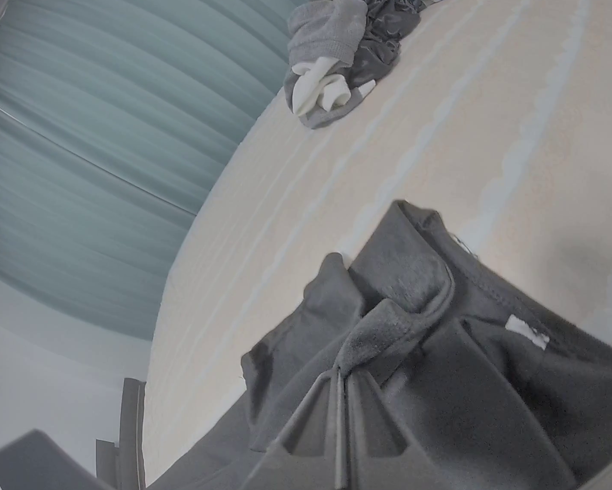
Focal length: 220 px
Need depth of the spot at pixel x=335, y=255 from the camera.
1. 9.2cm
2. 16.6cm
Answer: 2
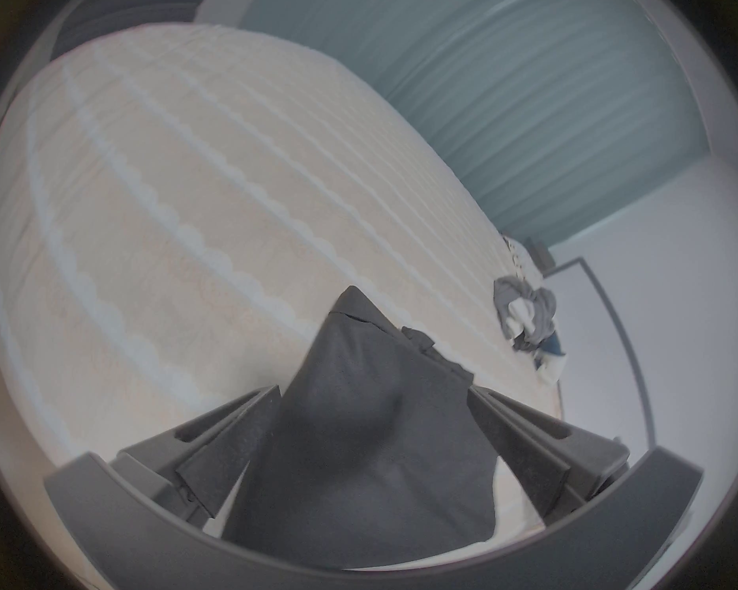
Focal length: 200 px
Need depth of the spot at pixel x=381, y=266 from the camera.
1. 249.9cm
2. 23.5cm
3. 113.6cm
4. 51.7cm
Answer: 2
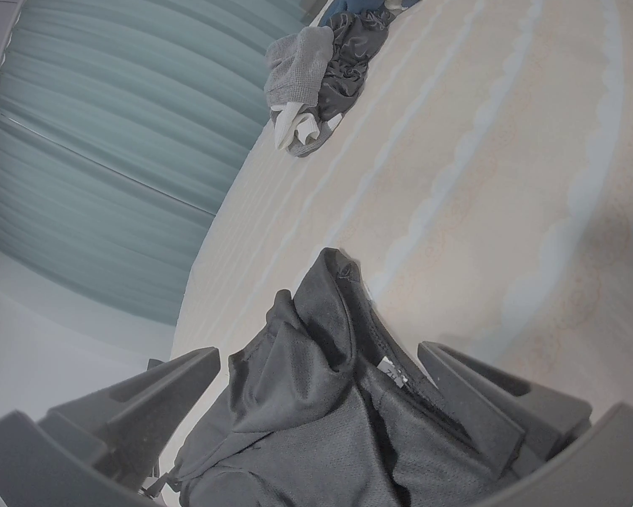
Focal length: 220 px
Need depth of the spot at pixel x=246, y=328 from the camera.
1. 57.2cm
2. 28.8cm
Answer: 2
